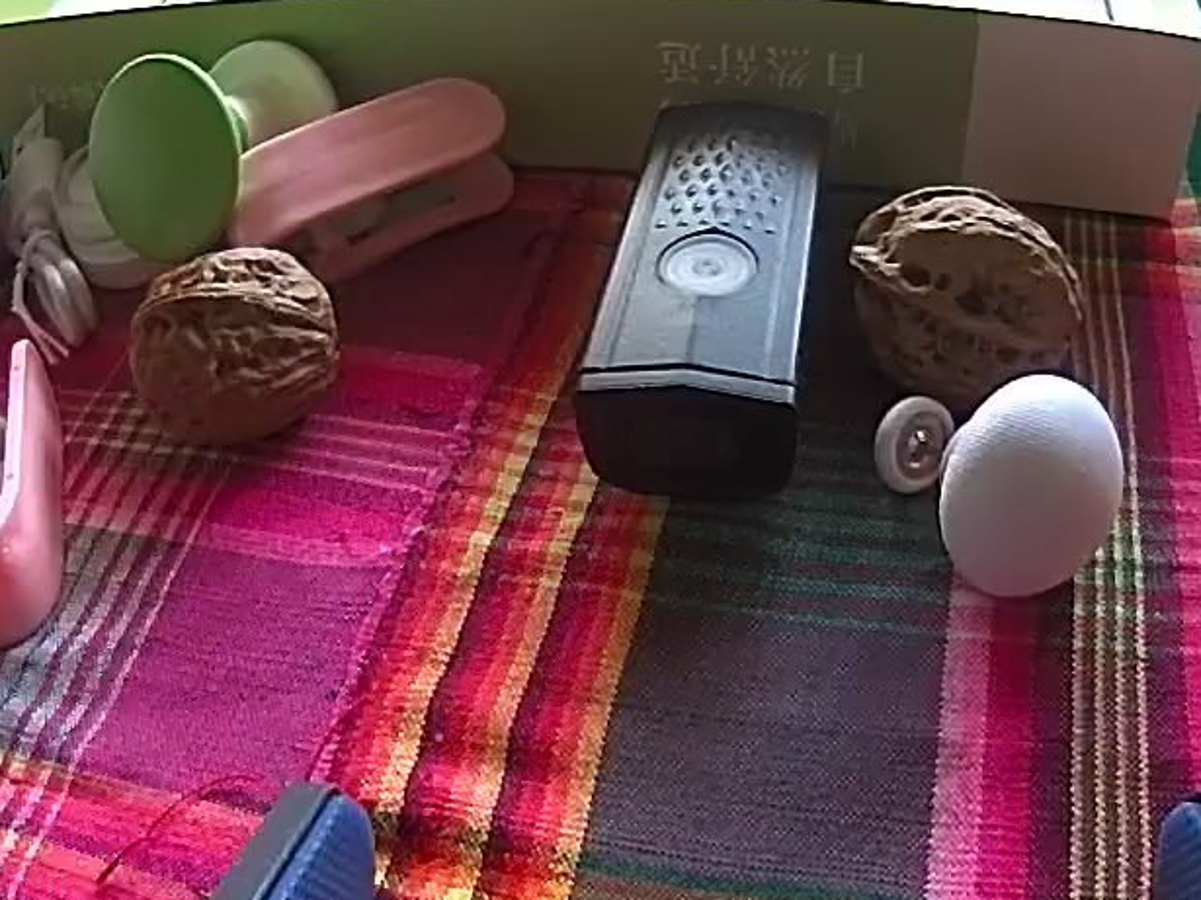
**Question:** From this photo, how wide is the white ball at (1034, 485), in mm? No need to be exact.
**Answer:** 21 mm

**Question:** Which one is deeper in the image, the open green box at (571, 90) or the black remote at (707, 295)?
**Answer:** The open green box

